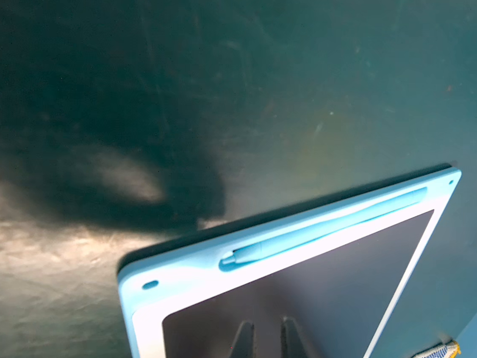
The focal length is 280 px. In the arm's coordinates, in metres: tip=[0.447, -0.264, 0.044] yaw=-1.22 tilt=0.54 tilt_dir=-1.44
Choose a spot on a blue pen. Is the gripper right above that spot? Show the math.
Blue pen: at (324, 227)
Going straight down, the gripper lands at: (242, 263)
Gap right in the image ≈ 0.040 m
Gap up in the image ≈ -0.002 m
Image right, in the arm's axes = (cos(yaw), sin(yaw)) = (cos(-1.22), sin(-1.22)) = (0.344, -0.939)
Image up, in the arm's axes = (-sin(yaw), cos(yaw)) = (0.939, 0.344)
Move = gap right * image right + gap up * image up = 0.040 * (0.344, -0.939) + (-0.002) * (0.939, 0.344) = (0.012, -0.038) m
Goal = tip + move = (0.447, -0.264) + (0.012, -0.038) = (0.459, -0.302) m
Distance to move = sqrt(0.012^2 + (-0.038)^2) = 0.040 m
Lined up (within 0.02 m)? 0.040 >= 0.02, so no
